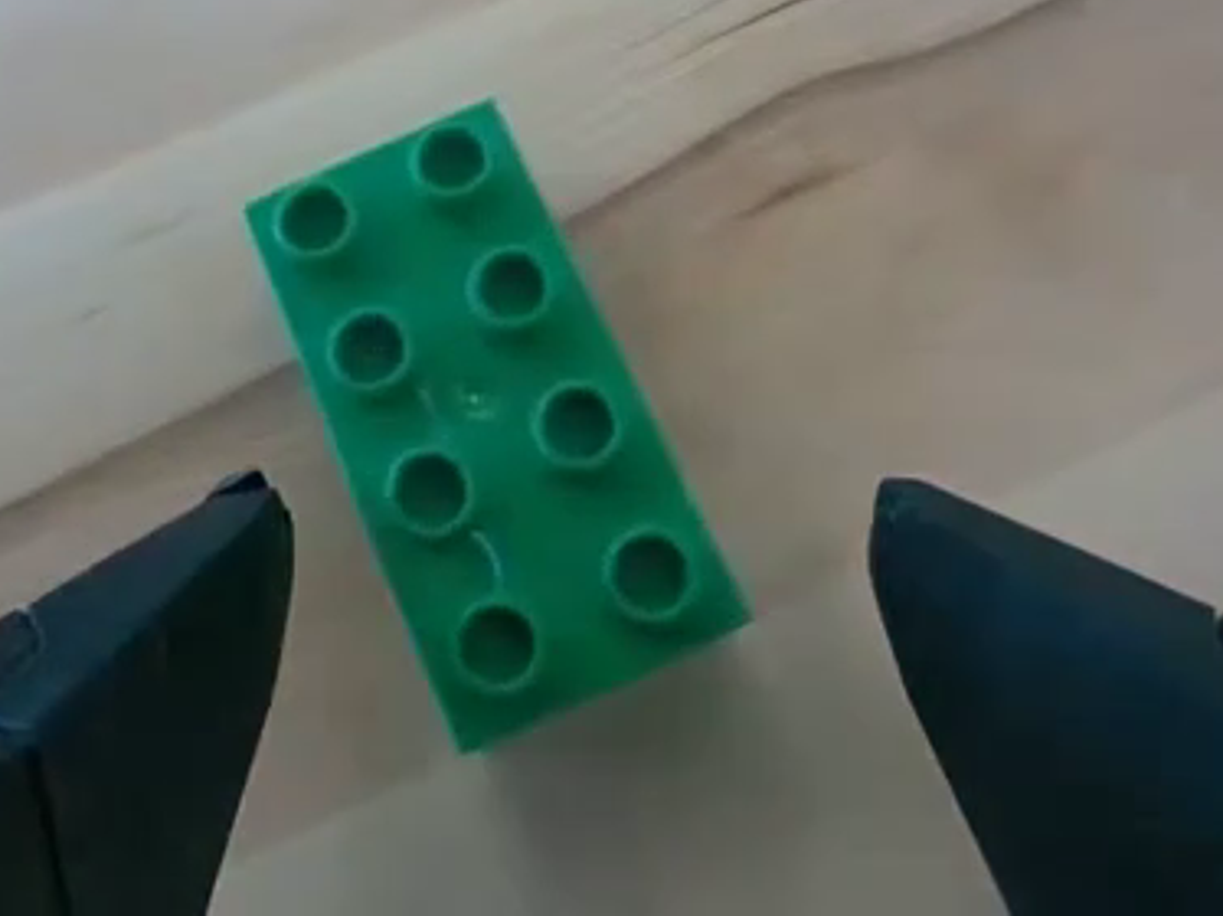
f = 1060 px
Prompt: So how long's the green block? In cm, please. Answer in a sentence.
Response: My estimate is 6.2 centimeters.

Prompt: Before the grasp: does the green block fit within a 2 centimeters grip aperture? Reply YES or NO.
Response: NO

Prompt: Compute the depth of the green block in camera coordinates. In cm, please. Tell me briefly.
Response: Around 10.3 centimeters.

